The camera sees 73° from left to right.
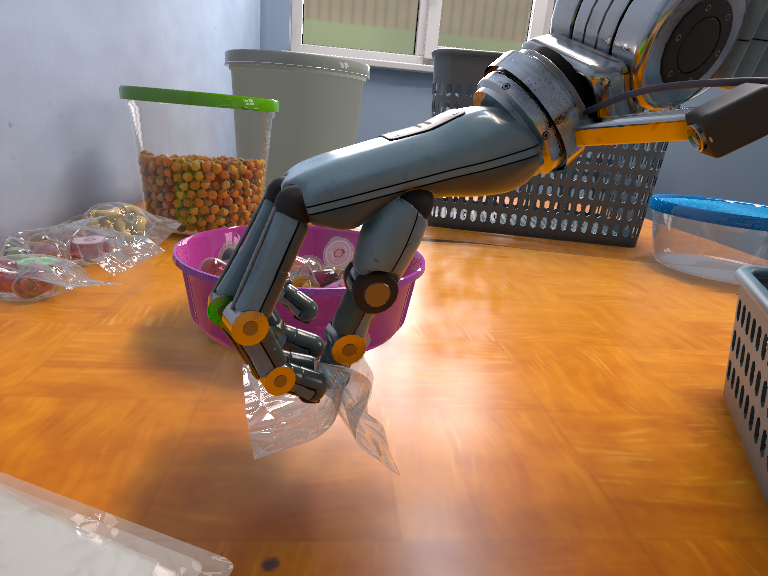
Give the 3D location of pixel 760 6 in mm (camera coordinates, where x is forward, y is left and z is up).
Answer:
(258, -186, 139)

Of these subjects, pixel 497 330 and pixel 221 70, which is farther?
pixel 221 70

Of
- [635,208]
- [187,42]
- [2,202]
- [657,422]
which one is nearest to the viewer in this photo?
[657,422]

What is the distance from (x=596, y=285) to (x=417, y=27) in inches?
86.84

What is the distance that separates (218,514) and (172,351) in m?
0.19

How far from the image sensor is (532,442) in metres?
0.33

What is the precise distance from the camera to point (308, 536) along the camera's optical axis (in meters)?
0.24

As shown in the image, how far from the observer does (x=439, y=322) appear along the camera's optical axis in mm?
511

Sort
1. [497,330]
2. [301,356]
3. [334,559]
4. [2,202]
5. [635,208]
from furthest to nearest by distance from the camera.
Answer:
[635,208], [2,202], [497,330], [301,356], [334,559]

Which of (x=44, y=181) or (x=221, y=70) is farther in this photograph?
(x=221, y=70)

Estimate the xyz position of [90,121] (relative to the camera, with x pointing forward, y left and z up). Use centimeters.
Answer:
(76.3, 42.8, 24.3)

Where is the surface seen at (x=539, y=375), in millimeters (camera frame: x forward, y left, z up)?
(419, -125, -70)

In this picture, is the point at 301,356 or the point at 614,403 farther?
the point at 614,403

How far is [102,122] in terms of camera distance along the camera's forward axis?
802 mm

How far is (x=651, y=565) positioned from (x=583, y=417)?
12.8cm

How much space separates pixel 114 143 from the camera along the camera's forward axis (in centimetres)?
85.0

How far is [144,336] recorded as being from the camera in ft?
1.40

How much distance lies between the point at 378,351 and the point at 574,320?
0.771 ft

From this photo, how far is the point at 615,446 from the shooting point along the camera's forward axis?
1.088ft

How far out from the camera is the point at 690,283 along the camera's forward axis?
73.7 cm

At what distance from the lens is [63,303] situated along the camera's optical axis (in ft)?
1.56

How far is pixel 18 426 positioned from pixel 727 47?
1.408 ft

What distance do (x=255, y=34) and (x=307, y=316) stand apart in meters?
2.27
